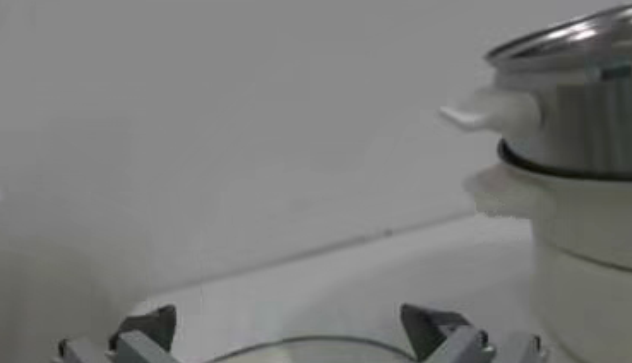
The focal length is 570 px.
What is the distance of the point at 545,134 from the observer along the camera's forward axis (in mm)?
354

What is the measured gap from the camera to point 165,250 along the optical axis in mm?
769

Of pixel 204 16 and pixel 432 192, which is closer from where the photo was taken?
pixel 204 16

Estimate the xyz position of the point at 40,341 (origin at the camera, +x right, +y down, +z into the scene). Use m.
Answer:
(-0.412, 0.239, 0.800)

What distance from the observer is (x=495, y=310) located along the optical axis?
0.51m

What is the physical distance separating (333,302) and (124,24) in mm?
429

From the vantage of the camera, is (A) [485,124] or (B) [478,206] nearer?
(A) [485,124]

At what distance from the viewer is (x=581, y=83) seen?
318 mm

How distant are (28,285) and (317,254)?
422 millimetres

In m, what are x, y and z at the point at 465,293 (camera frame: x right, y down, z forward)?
(0.140, 0.107, 0.553)

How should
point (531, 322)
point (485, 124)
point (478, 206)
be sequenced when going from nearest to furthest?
point (485, 124) → point (478, 206) → point (531, 322)

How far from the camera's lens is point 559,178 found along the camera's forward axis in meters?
0.35

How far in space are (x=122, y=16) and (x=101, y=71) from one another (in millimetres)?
75

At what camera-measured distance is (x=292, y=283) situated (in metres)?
0.69

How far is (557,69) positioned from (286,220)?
1.578 ft

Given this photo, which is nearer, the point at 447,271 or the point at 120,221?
the point at 447,271

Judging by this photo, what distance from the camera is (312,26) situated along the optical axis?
70.5cm

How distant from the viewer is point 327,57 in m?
0.71

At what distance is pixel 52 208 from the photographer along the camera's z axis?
0.75m

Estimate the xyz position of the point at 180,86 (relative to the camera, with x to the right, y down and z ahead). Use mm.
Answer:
(-176, -123, 718)

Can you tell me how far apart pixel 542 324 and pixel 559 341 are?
0.03 m

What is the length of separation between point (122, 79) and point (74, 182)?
158mm

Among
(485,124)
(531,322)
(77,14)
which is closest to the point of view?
(485,124)
